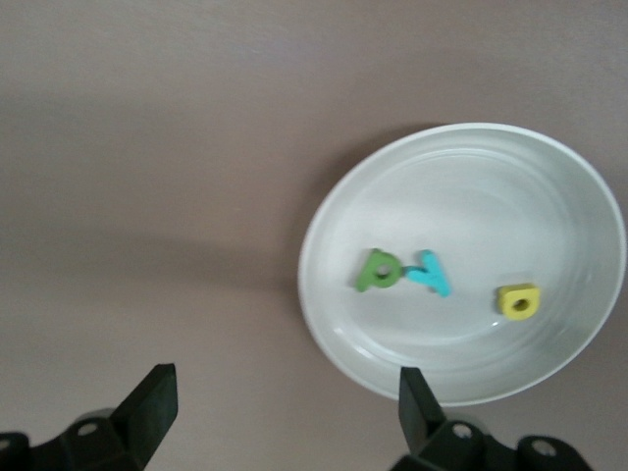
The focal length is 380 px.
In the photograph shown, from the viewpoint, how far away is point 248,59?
225 millimetres

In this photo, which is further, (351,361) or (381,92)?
(351,361)

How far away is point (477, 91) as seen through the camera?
222mm

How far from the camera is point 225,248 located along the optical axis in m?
0.27

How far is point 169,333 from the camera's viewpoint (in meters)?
0.30

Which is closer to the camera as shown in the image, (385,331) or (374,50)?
(374,50)

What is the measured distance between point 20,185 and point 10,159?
0.02 metres

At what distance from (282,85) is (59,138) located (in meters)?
0.15

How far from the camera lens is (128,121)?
242 millimetres

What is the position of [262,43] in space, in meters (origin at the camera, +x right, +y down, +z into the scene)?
(-0.032, -0.113, 0.221)

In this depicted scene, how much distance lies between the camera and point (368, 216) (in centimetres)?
24.6

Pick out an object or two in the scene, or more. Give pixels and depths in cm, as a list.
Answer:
- beige plate [471, 186]: 23.7 cm

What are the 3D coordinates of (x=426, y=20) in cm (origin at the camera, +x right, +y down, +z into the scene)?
(6.1, -12.1, 21.1)

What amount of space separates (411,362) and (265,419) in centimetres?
13.9

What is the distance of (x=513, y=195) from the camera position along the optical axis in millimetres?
237

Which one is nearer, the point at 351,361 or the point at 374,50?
the point at 374,50

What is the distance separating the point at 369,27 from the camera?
0.703 feet

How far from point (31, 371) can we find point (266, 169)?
279 millimetres
